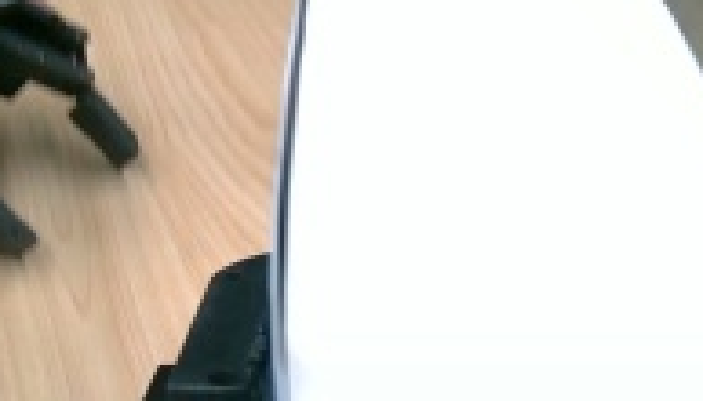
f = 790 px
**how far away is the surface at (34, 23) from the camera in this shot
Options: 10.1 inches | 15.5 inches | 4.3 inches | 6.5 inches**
15.5 inches

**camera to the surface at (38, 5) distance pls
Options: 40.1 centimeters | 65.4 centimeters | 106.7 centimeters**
40.1 centimeters

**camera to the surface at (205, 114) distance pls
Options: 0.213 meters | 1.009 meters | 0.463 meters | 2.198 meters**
0.463 meters

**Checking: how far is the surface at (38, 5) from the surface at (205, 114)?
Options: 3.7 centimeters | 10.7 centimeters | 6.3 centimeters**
10.7 centimeters

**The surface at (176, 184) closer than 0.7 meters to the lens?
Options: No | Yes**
Yes

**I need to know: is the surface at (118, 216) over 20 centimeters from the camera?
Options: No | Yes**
Yes

